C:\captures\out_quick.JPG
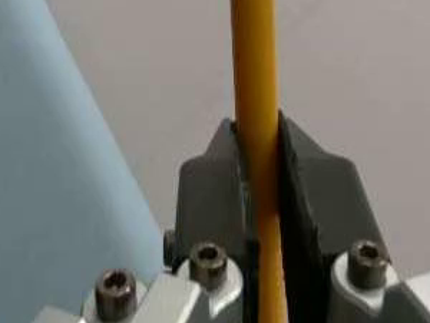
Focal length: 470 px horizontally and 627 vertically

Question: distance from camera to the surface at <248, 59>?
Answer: 11.8 centimeters

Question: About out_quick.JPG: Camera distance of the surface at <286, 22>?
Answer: 65.4 centimeters

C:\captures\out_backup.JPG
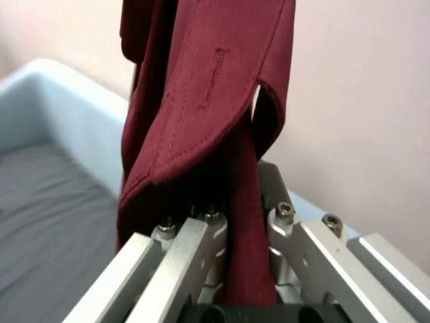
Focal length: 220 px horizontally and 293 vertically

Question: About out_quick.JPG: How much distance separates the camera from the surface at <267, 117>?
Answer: 12.0 centimeters

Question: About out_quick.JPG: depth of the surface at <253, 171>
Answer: 12.2 centimeters

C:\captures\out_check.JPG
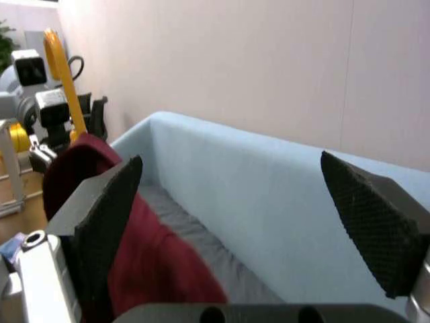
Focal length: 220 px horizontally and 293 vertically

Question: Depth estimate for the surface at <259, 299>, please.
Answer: 73.3 centimeters

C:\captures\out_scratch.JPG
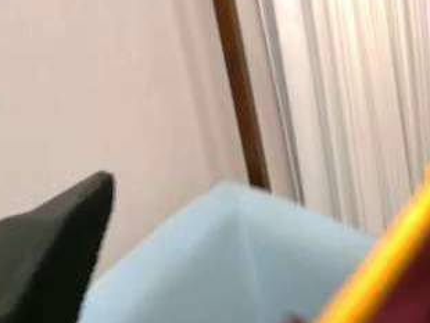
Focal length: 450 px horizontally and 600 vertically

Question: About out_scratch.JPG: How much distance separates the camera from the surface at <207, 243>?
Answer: 79.1 centimeters

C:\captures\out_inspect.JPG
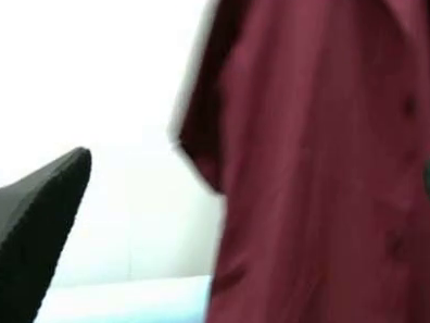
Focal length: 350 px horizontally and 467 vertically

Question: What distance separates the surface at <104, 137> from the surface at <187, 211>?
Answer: 19.1 centimeters

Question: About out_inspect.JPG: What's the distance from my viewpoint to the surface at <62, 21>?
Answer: 61.3 centimeters

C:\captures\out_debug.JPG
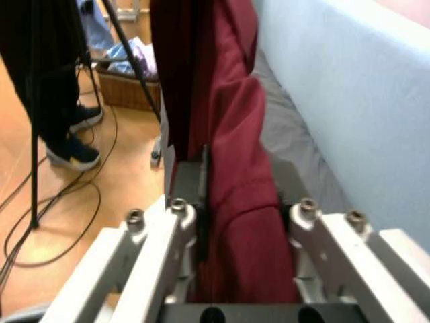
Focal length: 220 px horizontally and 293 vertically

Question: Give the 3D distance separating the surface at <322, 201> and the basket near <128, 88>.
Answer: 136.5 centimeters

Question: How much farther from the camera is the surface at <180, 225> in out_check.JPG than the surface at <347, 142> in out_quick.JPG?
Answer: 47.4 centimeters

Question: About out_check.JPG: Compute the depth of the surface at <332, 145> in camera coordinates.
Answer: 66.9 centimeters

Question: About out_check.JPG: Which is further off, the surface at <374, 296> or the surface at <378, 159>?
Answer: the surface at <378, 159>

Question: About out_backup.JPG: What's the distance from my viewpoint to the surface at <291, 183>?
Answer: 71.2 centimeters

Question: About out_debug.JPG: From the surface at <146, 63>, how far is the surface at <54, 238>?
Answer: 95.9 centimeters

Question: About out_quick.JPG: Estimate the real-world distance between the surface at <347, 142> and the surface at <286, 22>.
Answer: 15.2 centimeters

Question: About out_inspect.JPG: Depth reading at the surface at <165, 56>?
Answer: 66.0 centimeters

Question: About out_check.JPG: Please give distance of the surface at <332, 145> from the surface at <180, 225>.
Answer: 73.3 centimeters

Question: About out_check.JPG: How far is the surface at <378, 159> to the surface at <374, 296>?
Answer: 25.8 centimeters

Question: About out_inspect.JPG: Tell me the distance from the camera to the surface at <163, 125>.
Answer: 67.6 centimeters

